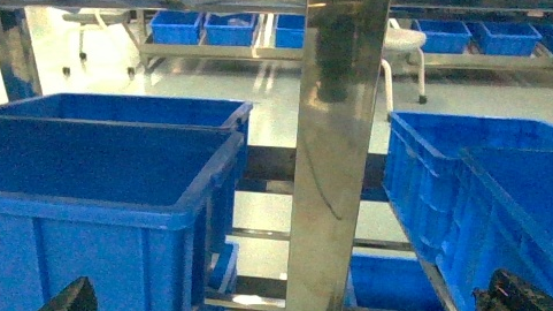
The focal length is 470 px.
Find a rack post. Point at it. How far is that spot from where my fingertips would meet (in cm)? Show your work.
Where the fingertips would meet: at (290, 294), depth ~ 10.0 cm
Rack post: at (332, 191), depth ~ 26.2 cm
Forward = object depth - fingertip depth = 26.2 - 10.0 = 16.2 cm
Right of the fingertips ~ 3.8 cm
Down from the fingertips ~ -2.1 cm
Total distance = sqrt(forward**2 + right**2 + down**2) = sqrt(16.2**2 + 3.8**2 + (-2.1)**2) = 16.8 cm
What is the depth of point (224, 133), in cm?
70.3
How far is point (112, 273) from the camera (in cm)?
41.8
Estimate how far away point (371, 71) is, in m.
0.235
